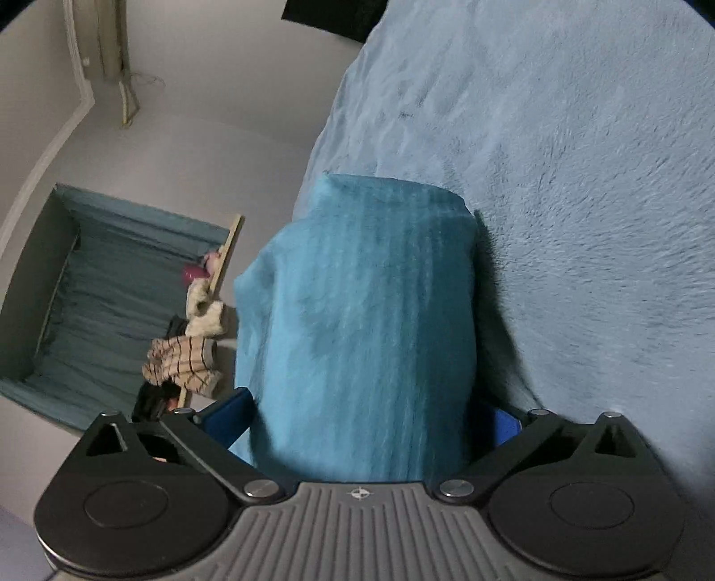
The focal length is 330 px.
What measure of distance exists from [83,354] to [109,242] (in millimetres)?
894

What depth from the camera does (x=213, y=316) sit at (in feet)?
5.677

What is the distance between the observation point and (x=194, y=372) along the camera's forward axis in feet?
5.287

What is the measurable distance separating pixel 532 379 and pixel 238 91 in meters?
2.329

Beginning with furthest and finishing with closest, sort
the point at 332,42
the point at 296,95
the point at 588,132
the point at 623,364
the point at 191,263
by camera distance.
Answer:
the point at 191,263 → the point at 296,95 → the point at 332,42 → the point at 588,132 → the point at 623,364

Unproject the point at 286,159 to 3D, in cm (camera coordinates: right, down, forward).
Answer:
(-52.3, -110.5, 217.0)

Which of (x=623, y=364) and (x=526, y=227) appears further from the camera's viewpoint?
(x=526, y=227)

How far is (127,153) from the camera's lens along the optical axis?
179.3 cm

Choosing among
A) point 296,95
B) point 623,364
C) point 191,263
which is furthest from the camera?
point 191,263

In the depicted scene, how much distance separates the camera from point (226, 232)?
1.956m

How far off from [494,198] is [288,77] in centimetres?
198.5

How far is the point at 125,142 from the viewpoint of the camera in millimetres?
1793

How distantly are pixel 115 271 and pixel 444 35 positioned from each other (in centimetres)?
267.7

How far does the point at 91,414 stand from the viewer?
185.0 centimetres

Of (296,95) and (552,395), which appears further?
(296,95)

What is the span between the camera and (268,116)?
75.12 inches

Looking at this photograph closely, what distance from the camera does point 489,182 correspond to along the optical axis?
0.203 m

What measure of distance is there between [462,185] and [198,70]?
227.4 cm

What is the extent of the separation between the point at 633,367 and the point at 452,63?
0.282 metres

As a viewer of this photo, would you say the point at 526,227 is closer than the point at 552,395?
No

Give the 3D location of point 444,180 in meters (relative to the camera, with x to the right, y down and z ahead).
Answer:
(0.069, -0.110, 0.253)

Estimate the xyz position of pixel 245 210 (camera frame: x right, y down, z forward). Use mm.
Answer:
(-740, -673, 2016)

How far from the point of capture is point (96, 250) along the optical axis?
2.013 metres
